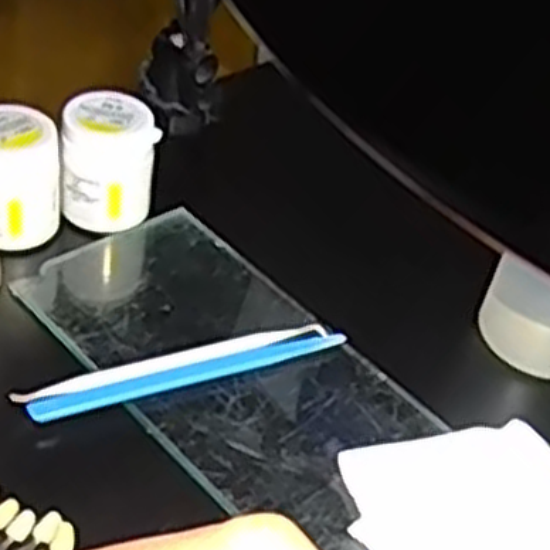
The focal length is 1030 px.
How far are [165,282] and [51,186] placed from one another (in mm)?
68

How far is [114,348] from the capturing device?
42.8cm

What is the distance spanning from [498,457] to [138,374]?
146mm

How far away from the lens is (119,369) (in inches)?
16.22

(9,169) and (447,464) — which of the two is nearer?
(447,464)

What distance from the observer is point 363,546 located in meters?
0.371

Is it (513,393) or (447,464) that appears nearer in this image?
(447,464)

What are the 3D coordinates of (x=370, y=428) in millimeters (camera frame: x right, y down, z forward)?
(39, 63, 419)

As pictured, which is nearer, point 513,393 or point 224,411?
point 224,411

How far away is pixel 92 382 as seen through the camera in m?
0.406

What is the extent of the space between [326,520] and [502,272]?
151 millimetres

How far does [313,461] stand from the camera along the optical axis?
0.403 metres

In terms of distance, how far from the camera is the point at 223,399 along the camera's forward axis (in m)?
0.419

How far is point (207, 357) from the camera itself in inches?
16.95

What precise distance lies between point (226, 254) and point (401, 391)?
0.359 feet

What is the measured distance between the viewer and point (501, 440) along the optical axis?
41.3 cm

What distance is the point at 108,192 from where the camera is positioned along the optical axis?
0.473m

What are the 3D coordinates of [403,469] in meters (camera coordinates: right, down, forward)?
(0.049, 0.075, 0.397)

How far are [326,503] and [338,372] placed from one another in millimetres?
70

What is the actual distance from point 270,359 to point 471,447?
9.0 cm

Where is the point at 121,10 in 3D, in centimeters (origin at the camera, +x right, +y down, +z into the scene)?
(-12.2, -20.8, 82.7)
